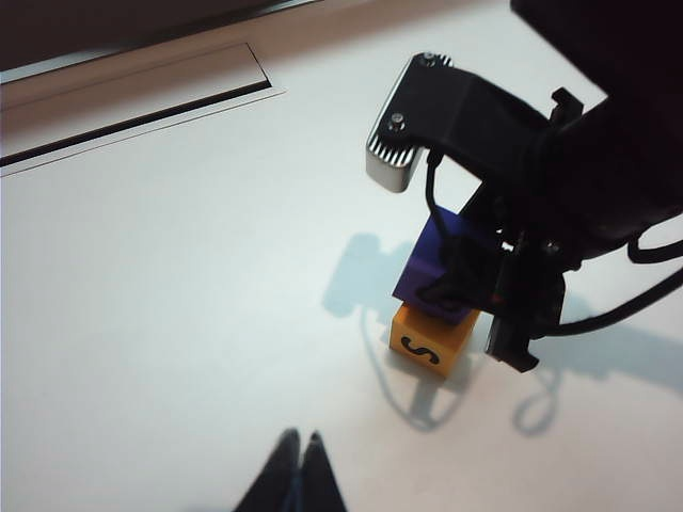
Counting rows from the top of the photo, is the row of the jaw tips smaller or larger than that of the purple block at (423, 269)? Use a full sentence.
The row number is larger for the jaw tips.
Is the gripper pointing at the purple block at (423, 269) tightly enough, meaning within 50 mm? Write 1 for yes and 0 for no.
0
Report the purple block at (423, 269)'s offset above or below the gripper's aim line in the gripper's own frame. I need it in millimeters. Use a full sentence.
The up/down move of the end effector in its own frame that lines it up with the purple block at (423, 269) is 73 mm down.
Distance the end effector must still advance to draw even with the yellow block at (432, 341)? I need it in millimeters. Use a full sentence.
The gripper's remaining advance to be level with the yellow block at (432, 341) is 204 mm.
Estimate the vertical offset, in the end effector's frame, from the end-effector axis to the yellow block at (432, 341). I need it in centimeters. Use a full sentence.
The up/down offset of the yellow block at (432, 341) from the tool axis, in the tool frame, is 13.7 cm down.
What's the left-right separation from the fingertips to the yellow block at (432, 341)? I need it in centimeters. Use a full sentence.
Relative to the jaws, the side-to-side position of the yellow block at (432, 341) is 6.5 cm right.
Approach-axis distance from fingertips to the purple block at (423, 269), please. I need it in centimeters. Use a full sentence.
The forward offset of the purple block at (423, 269) from the gripper's fingertips along the approach axis is 19.5 cm.
